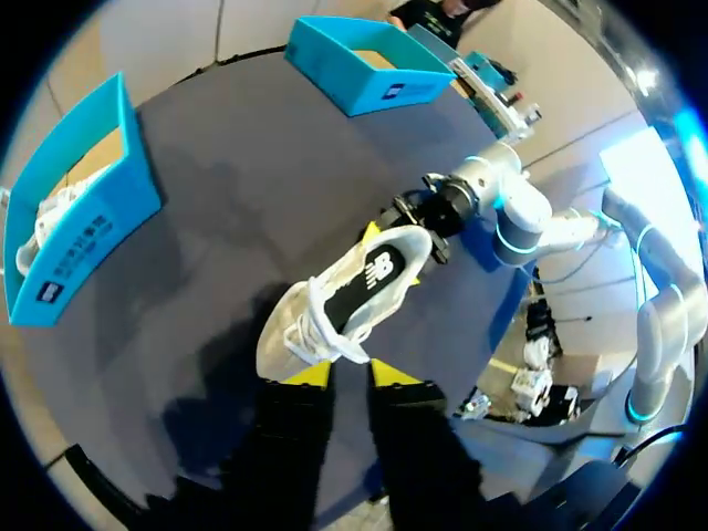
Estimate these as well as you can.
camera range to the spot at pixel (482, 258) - 50.6 cm
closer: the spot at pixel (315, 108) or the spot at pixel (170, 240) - the spot at pixel (170, 240)
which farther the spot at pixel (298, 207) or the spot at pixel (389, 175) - the spot at pixel (389, 175)
